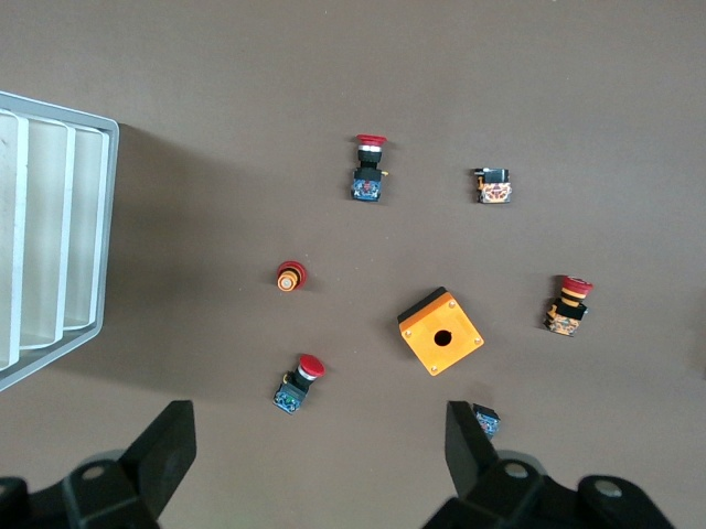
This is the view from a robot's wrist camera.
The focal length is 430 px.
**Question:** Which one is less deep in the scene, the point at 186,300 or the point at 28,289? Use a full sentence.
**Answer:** Out of the point at 186,300 and the point at 28,289, closest to the camera is the point at 28,289.

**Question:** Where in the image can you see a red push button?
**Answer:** 296,384

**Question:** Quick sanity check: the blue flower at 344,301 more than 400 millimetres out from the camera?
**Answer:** I can't tell, because I don't see any blue flower.

